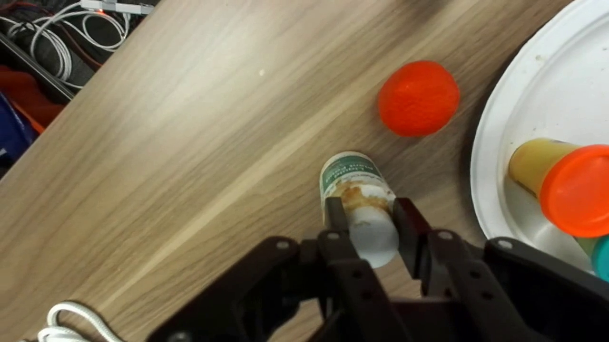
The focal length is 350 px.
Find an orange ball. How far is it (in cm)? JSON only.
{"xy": [419, 90], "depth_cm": 18.5}
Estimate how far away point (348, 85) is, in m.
0.230
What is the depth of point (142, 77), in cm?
23.9
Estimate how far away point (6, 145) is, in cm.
110.0
